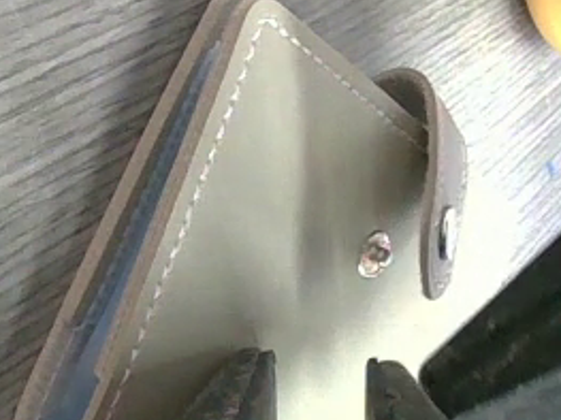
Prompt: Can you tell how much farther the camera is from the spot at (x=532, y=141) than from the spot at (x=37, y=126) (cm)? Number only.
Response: 13.4

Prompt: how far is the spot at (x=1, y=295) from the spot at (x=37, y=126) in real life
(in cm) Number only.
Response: 2.3

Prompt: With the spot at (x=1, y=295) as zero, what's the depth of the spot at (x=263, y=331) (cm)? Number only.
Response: 2.0

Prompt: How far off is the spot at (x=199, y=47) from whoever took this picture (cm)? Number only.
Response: 14.1

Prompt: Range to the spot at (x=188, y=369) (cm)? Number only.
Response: 13.5

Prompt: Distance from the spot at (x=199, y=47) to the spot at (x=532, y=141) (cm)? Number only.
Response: 14.5

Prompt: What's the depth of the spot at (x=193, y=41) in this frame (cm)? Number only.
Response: 14.3

